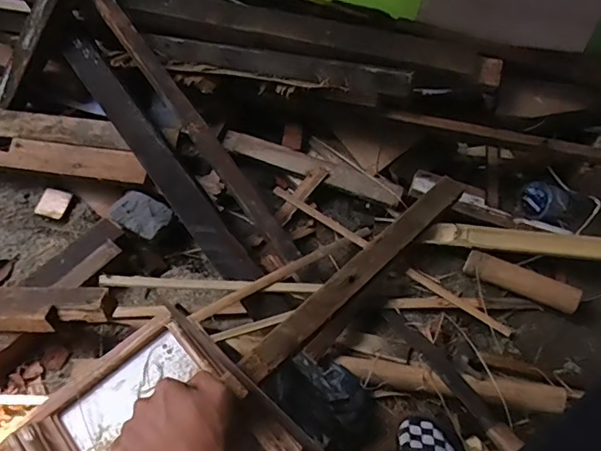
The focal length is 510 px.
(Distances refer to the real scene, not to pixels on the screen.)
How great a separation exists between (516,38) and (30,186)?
42.94 inches

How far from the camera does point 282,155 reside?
3.300 ft

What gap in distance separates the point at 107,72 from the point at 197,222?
1.127 ft

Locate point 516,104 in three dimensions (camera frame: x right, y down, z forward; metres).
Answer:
(0.409, -0.230, 0.966)

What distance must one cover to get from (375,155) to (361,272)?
0.492m

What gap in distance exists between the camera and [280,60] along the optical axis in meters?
0.912

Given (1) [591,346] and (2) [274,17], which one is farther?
(2) [274,17]

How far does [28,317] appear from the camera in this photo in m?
0.767

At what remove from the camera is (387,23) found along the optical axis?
0.982 m

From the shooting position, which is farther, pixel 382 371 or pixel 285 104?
pixel 285 104

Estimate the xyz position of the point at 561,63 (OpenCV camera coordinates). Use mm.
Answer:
(473, -294, 923)

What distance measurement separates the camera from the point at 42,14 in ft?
3.124

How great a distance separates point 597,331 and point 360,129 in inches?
21.48

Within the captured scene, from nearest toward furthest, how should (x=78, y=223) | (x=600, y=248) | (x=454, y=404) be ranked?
1. (x=454, y=404)
2. (x=600, y=248)
3. (x=78, y=223)

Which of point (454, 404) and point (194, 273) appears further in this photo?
point (194, 273)

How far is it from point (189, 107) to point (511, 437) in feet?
2.400

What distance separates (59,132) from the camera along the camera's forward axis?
99.6 cm

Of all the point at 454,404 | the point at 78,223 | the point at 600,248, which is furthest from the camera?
the point at 78,223

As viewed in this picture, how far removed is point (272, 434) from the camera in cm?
48.6

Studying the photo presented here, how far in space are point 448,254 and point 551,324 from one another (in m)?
0.205

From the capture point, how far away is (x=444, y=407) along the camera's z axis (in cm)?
78.8

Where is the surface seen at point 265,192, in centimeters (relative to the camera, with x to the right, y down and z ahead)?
(-7.2, -6.7, 104.2)

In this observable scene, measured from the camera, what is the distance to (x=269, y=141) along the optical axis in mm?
1021
